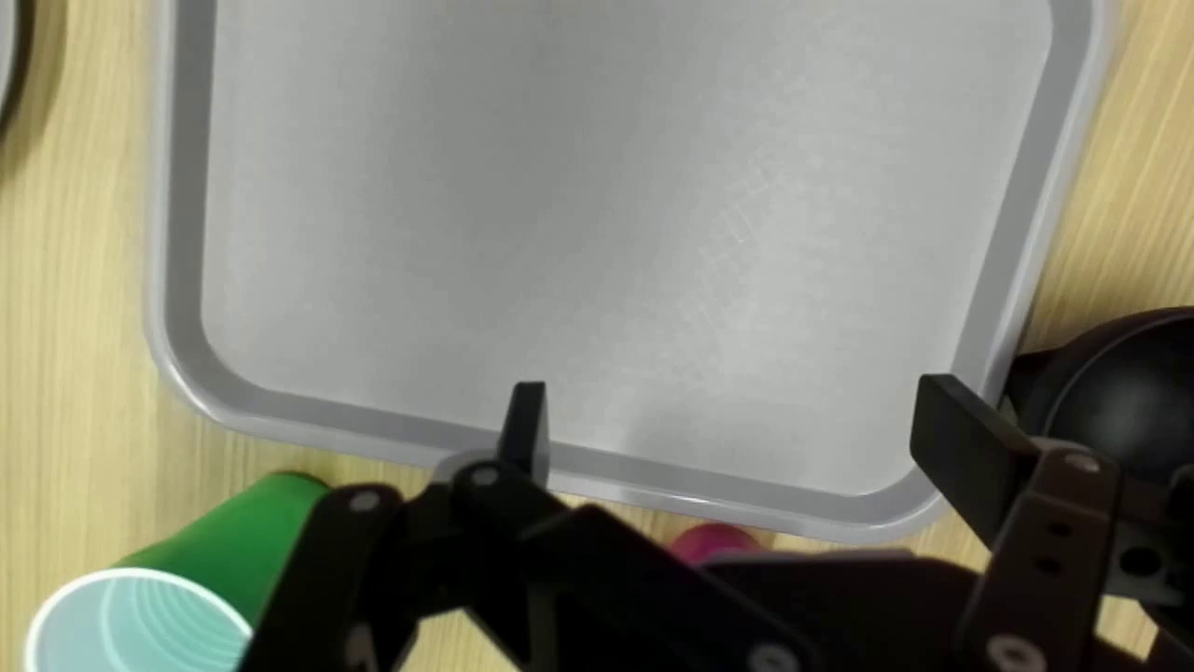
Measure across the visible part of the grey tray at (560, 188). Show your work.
Actual size ≈ 41.6 cm
Opposite edges: (151, 272), (1038, 272)
Apparent size = 1038 - 151 = 887 px
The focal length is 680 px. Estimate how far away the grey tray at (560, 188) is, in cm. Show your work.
Distance = focal length * actual size / apparent size = 680 * 41.6 / 887 = 31.9 cm
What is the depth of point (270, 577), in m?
0.282
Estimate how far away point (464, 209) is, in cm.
32.9
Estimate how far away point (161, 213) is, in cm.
31.7
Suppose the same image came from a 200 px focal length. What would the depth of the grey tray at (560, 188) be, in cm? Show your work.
Distance = focal length * actual size / apparent size = 200 * 41.6 / 887 = 9.4 cm
